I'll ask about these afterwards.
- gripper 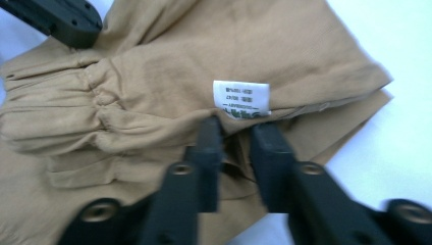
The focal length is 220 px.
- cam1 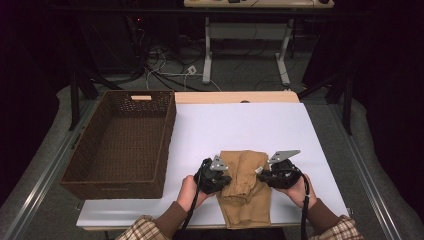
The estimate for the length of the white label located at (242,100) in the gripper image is 23 mm.
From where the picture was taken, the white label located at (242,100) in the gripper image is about 91 mm away.
